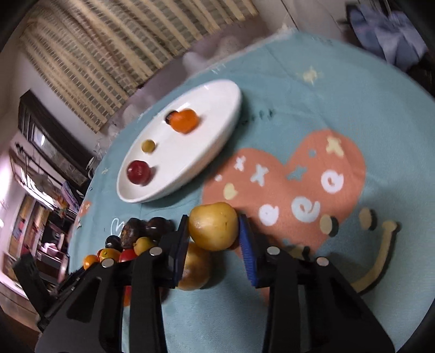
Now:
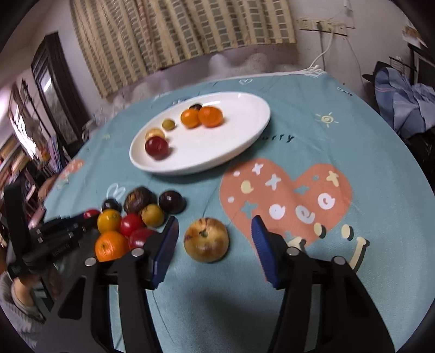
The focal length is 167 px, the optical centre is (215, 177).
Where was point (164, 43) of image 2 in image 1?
[132, 62]
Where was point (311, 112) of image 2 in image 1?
[290, 74]
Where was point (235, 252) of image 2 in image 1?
[226, 274]
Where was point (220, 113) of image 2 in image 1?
[193, 114]
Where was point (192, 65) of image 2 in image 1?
[167, 71]
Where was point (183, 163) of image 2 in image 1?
[164, 182]
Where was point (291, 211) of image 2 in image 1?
[287, 209]
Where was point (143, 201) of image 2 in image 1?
[134, 234]
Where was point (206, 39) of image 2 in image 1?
[170, 42]
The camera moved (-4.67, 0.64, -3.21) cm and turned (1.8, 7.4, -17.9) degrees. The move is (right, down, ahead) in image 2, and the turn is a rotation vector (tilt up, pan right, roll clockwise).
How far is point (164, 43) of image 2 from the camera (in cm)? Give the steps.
Same point in image 1: (132, 62)
Lens distortion: too large to triangulate
Depth ≈ 67.7 cm
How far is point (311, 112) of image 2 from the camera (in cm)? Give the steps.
Same point in image 1: (290, 74)
Lens distortion: too large to triangulate
Depth ≈ 24.9 cm
